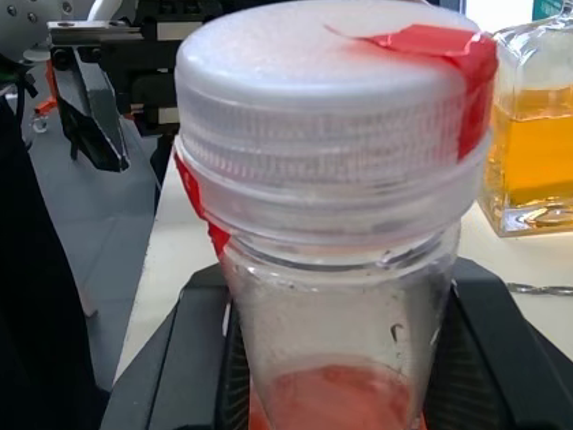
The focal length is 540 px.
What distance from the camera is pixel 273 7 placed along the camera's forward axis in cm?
7.8

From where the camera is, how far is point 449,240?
65 millimetres

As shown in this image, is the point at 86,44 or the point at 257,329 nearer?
the point at 257,329

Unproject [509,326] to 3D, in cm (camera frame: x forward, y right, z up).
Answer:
(6.8, 2.8, -1.4)

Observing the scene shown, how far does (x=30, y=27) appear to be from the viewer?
0.286 m

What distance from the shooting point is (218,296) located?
0.242 feet

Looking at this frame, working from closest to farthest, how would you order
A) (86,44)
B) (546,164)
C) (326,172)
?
(326,172)
(86,44)
(546,164)

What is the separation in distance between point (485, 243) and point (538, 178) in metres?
0.052

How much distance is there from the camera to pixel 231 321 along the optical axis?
0.070 metres

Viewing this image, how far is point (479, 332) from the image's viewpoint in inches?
2.64

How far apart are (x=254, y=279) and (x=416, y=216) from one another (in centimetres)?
2.1

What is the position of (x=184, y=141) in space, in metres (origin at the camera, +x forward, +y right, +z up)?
(0.063, -0.012, 0.009)

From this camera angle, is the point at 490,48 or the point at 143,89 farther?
the point at 143,89

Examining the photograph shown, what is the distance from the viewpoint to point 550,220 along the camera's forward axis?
33.3 cm

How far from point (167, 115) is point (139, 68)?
0.020 m

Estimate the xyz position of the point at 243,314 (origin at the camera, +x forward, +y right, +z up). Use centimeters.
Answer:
(7.1, -0.6, -1.3)

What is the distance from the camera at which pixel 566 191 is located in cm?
32.3

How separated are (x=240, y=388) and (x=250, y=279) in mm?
15

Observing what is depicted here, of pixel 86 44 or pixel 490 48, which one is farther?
pixel 86 44

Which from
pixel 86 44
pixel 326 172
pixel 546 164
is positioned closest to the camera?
pixel 326 172

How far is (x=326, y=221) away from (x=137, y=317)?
0.279 m

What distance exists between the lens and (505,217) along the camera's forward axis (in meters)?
0.335

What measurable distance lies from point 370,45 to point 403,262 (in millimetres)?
25
